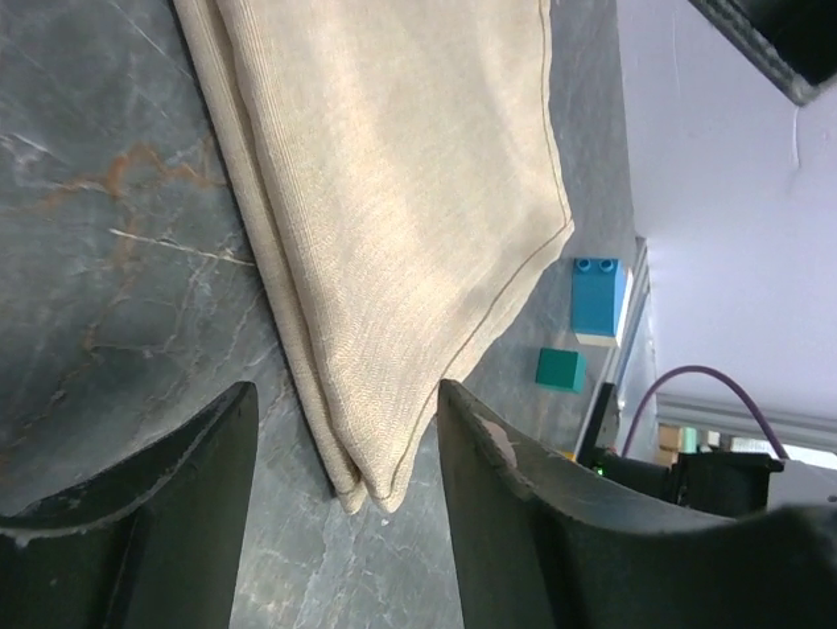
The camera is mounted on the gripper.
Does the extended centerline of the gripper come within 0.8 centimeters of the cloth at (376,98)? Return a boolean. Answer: False
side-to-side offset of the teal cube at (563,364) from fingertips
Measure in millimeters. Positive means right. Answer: 144
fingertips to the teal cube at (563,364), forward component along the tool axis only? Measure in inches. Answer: 5.5
